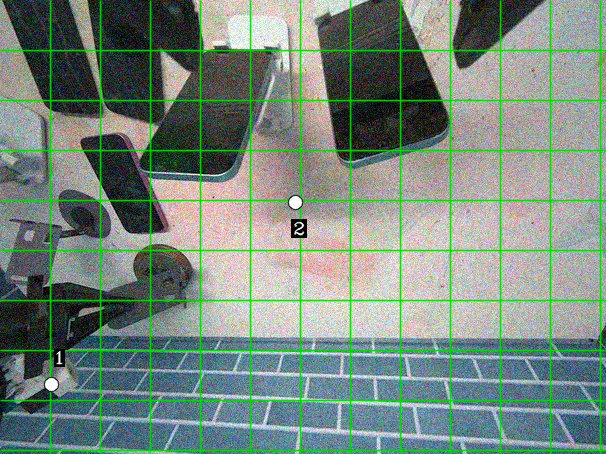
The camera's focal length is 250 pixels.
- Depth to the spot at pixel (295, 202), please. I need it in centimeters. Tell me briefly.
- It's roughly 38.2 cm from the lens.
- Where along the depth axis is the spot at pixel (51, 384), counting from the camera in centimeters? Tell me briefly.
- Maybe 37.5 cm.
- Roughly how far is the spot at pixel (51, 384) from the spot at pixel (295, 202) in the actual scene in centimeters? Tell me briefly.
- My estimate is 37.2 cm.
